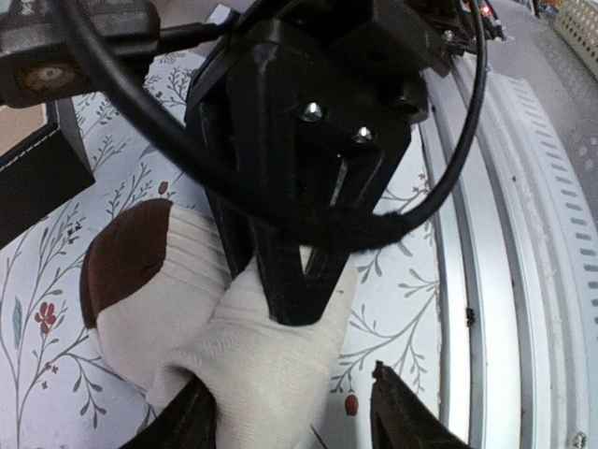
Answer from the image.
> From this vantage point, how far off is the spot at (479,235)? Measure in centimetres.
approximately 14.6 centimetres
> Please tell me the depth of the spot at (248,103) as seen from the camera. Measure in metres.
approximately 0.080 metres
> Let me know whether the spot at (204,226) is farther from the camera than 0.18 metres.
no
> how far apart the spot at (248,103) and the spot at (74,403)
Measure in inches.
approximately 5.5 inches
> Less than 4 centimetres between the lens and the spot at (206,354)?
no
